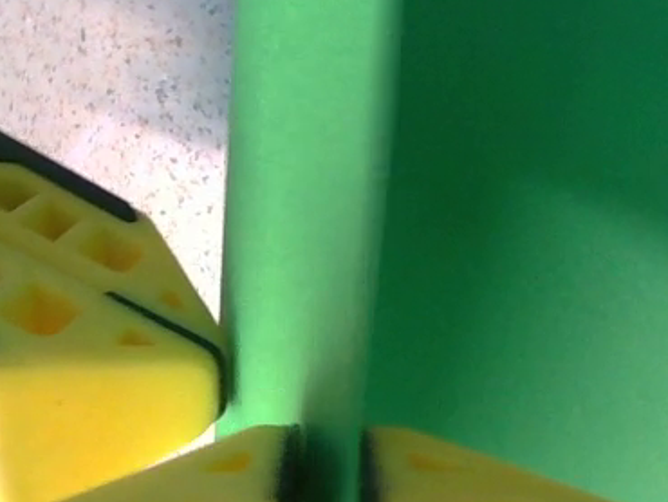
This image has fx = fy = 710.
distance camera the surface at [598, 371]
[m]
roughly 0.132 m

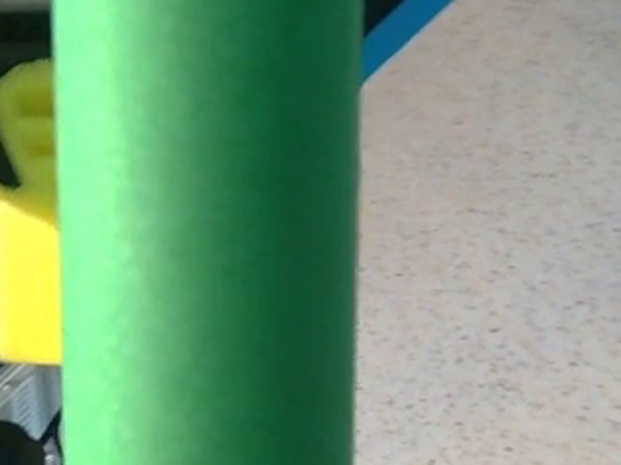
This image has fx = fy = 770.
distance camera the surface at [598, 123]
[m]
roughly 0.527 m

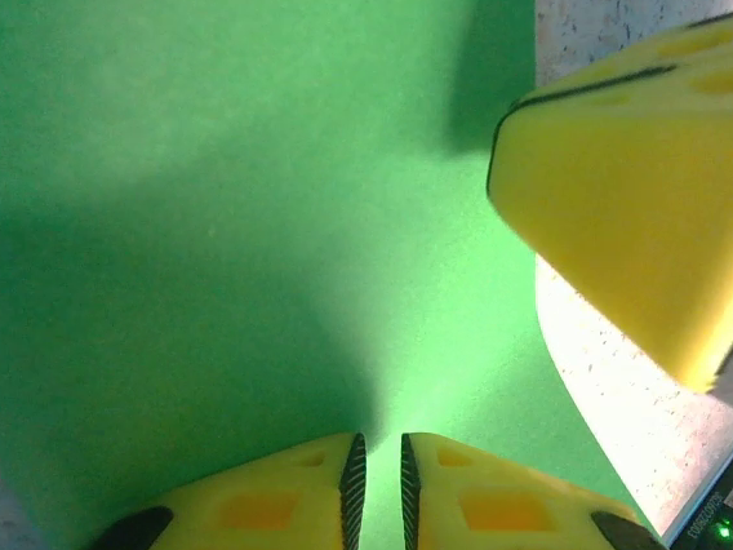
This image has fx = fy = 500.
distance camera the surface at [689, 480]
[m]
roughly 0.314 m

